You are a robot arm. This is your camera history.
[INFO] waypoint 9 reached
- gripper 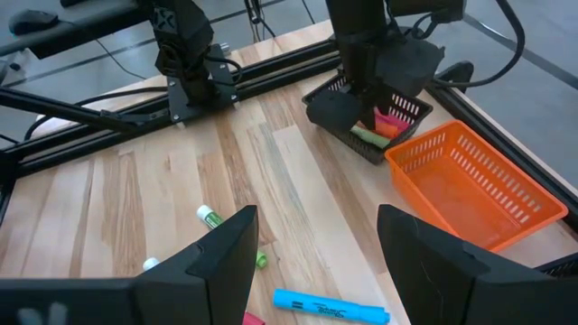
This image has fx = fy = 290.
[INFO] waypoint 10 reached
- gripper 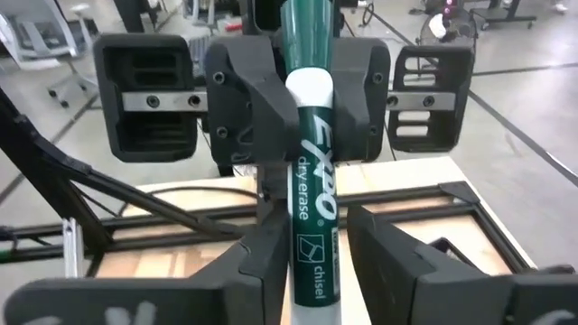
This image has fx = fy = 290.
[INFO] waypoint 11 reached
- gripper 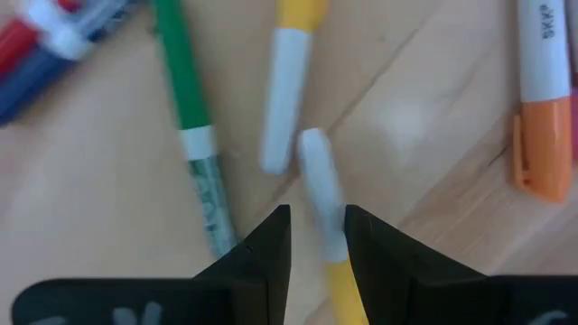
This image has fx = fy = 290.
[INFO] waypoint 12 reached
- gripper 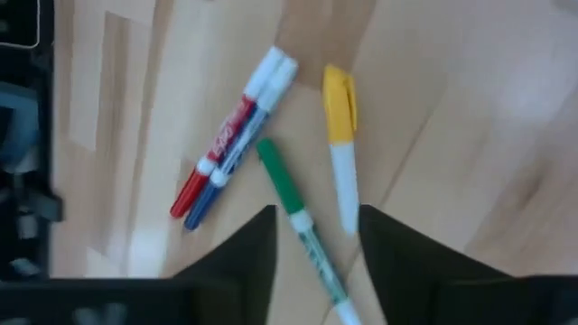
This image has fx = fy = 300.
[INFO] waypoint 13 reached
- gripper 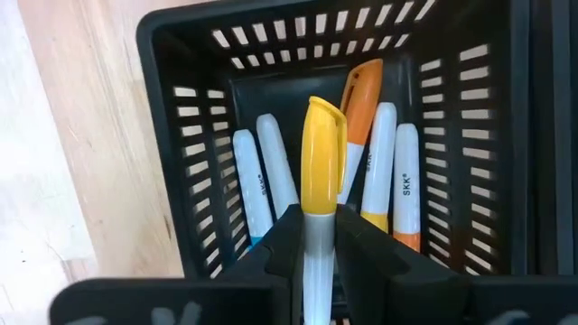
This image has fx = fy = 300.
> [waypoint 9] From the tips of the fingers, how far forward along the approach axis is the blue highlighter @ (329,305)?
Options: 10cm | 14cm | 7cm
14cm
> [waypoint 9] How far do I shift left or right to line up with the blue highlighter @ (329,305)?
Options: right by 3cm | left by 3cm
right by 3cm
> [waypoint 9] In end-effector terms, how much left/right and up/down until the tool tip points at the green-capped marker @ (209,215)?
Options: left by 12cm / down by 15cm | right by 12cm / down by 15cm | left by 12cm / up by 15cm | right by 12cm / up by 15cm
left by 12cm / down by 15cm
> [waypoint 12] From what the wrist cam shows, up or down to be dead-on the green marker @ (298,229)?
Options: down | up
down
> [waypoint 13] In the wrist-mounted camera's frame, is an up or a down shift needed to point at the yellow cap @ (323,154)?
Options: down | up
up
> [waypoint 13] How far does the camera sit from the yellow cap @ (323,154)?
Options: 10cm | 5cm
10cm
